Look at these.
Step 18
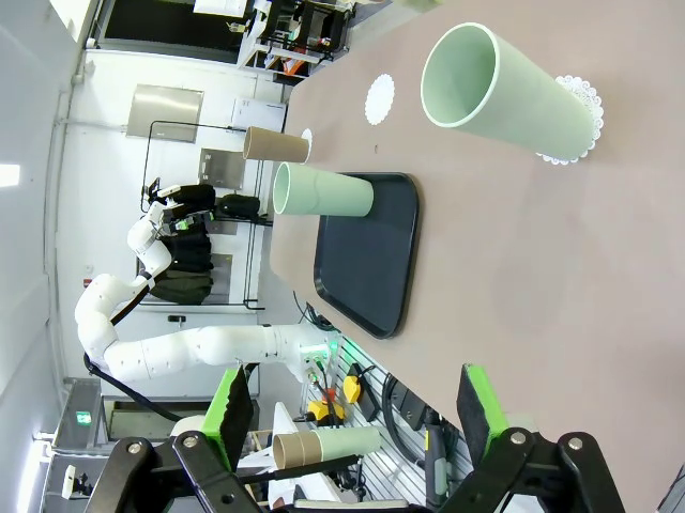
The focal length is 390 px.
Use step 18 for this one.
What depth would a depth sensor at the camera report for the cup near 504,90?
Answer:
229 millimeters
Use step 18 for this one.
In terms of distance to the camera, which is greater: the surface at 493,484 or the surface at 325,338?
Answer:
The surface at 325,338
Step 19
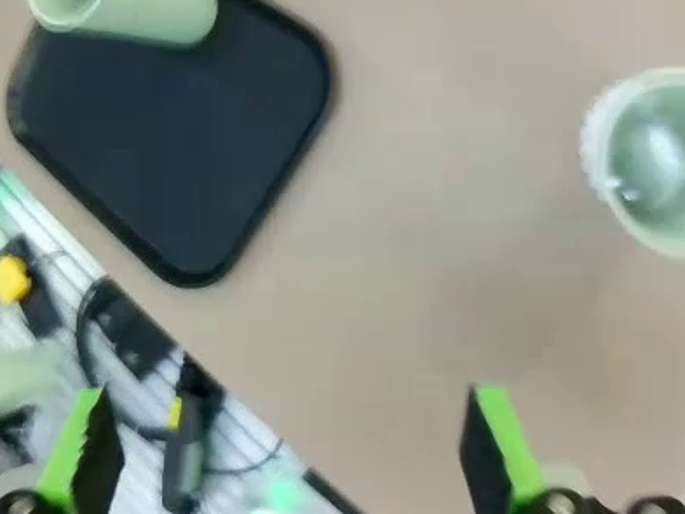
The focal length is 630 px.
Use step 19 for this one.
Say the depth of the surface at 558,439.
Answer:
477 millimeters
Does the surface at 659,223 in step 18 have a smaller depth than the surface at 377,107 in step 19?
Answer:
Yes
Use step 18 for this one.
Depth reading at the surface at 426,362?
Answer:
525 millimeters
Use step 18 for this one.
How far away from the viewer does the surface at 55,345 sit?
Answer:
3409 millimeters
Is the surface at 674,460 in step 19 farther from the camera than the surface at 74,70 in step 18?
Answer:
No
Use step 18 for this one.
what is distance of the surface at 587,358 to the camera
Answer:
308 millimeters
